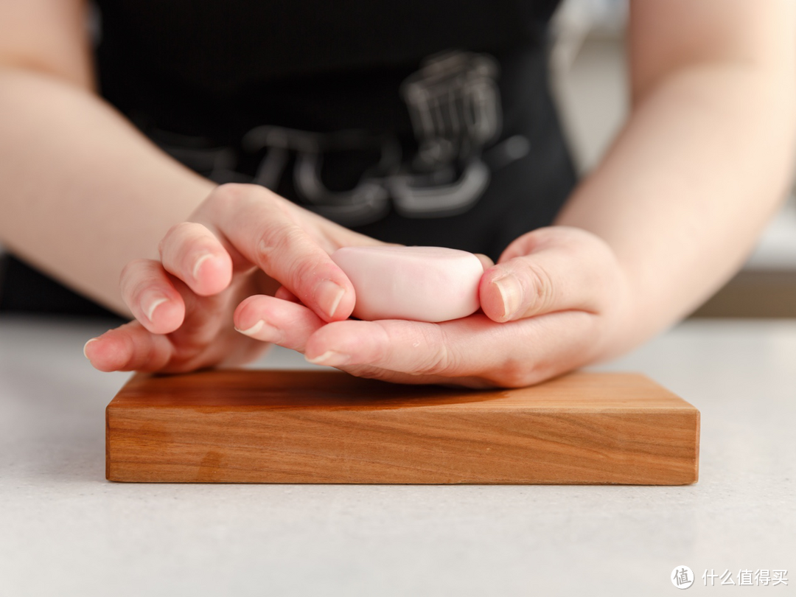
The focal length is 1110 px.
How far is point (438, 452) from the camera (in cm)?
42.2
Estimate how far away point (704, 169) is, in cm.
57.8
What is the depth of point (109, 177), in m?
0.56
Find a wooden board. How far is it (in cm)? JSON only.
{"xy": [396, 430], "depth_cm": 42.2}
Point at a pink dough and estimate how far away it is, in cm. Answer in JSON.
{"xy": [411, 281], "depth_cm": 42.5}
